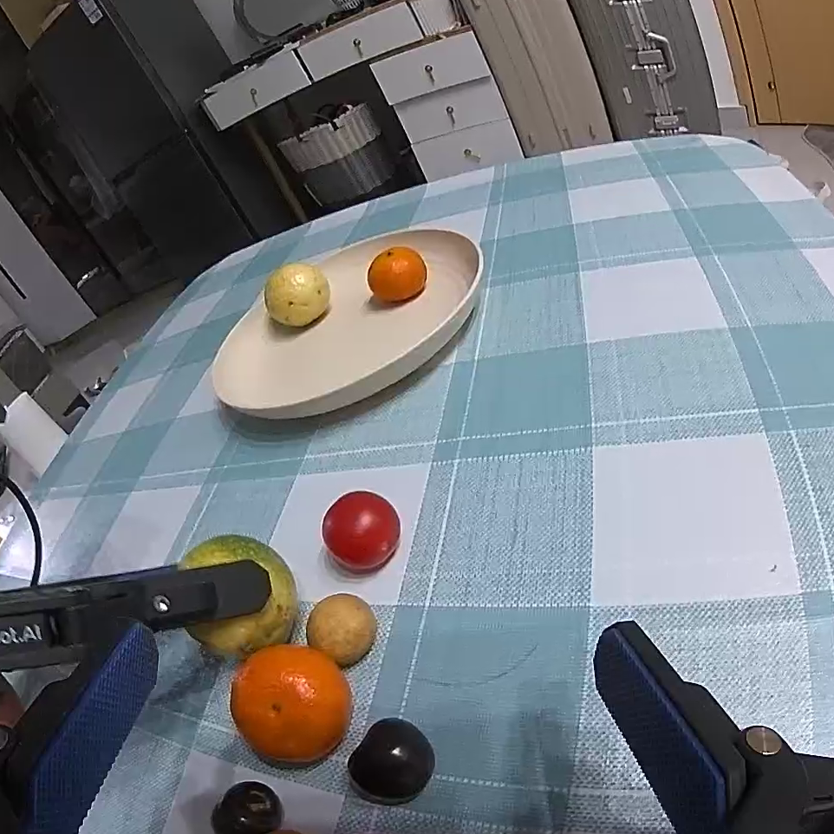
Measured from the camera, is the red tomato at (358, 524) farther or closer than the plate at (271, 371)?

closer

To land on the large orange at (290, 700), should the plate at (271, 371) move up or down on screen?

down

Quick check: is the red tomato at (358, 524) less than 20 mm wide? (Y/N)

N

Going from the plate at (271, 371) to the small tan fruit at (339, 622), what are the camera-frame left/right, up/down and forward/back distances? (in mm) A rough figure will do.

right by 61 mm, then down by 127 mm, then back by 184 mm

When the large orange at (290, 700) is moved over to the plate at (271, 371), does it end up farther from the camera or closer to it?

farther

